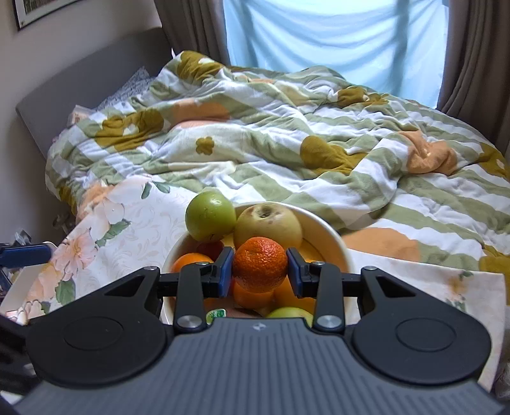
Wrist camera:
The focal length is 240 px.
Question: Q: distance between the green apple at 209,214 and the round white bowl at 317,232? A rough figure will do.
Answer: 12 cm

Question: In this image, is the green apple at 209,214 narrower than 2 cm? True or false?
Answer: false

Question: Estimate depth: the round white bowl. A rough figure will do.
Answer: 25 cm

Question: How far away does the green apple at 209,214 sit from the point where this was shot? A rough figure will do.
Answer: 23 cm

